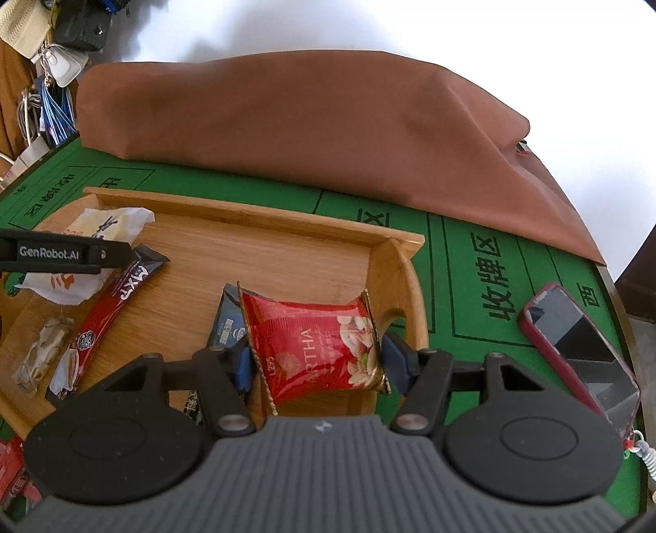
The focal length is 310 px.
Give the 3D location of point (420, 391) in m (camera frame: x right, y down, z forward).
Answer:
(0.024, 0.033, 0.070)

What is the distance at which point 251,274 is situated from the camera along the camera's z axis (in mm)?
228

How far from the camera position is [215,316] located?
0.655 ft

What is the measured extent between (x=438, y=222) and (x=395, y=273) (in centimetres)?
13.0

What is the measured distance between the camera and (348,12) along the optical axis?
0.55 metres

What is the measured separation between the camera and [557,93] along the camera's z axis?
0.53m

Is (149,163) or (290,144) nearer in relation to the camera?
(290,144)

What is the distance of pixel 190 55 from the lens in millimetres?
691

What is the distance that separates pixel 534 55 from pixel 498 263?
25.98 inches

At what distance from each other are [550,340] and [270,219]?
258 millimetres

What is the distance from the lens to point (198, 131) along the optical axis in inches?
13.30

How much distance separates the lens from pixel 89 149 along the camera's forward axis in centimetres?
41.2

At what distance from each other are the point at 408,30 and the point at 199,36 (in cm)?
57.6

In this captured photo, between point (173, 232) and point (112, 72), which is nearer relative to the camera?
point (173, 232)

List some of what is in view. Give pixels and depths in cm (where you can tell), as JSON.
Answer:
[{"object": "red stick sachet", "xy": [111, 303], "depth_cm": 18.0}, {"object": "red packet", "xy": [316, 345], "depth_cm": 12.2}, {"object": "dark sachet", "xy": [226, 324], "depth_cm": 17.8}, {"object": "pale wrapped candy", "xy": [39, 353]}]

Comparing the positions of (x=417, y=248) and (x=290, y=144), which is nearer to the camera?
(x=417, y=248)

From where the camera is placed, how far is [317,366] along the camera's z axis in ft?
0.39

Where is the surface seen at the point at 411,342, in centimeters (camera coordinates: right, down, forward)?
(4.8, 4.3, 16.1)
